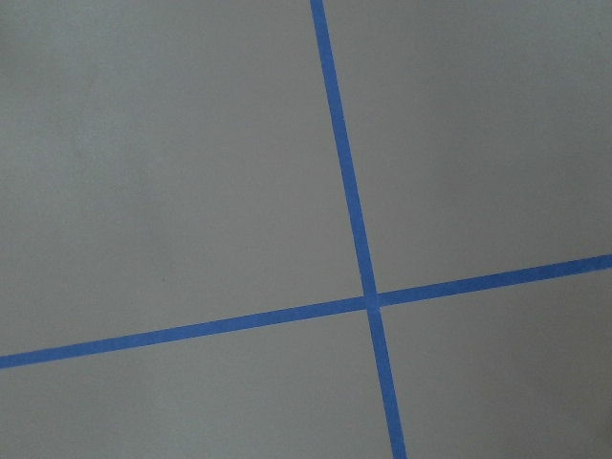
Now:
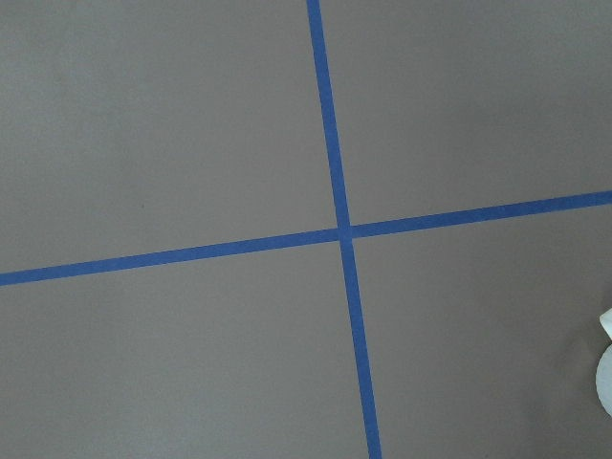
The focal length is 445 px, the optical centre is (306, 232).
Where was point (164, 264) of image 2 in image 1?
[187, 339]
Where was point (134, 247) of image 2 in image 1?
[155, 322]
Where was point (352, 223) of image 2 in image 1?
[379, 290]
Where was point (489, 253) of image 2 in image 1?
[525, 318]
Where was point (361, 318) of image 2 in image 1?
[394, 391]
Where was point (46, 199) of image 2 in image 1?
[66, 276]
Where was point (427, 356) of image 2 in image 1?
[466, 430]
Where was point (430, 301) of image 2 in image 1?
[466, 371]
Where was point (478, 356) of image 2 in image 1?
[521, 428]
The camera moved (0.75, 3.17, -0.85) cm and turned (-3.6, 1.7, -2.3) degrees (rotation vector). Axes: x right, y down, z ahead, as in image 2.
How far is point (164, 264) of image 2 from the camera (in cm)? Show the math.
Match in image 1: (187, 339)
Lens distortion: small
With the camera's turn undone = (187, 339) rotated by (3.6, -1.7, 2.3) degrees = (171, 306)
Shift in y = 306 - 264 = 42 px
Pixels from centre = 306 - 232 = 74 px
Depth = (focal length × move down - pixels from centre × move ahead) / shift = (445 × 3.17 - 74 × (-0.85)) / 42 = (1410.65 - (-62.9)) / 42 = 1473.55 / 42 = 35.1 cm
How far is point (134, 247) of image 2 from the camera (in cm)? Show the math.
Match in image 1: (155, 322)
Lens distortion: small
With the camera's turn undone = (155, 322) rotated by (3.6, -1.7, 2.3) degrees = (139, 288)
Shift in y = 288 - 247 = 41 px
Pixels from centre = 288 - 232 = 56 px
Depth = (focal length × move down - pixels from centre × move ahead) / shift = (445 × 3.17 - 56 × (-0.85)) / 41 = (1410.65 - (-47.6)) / 41 = 1458.25 / 41 = 35.6 cm
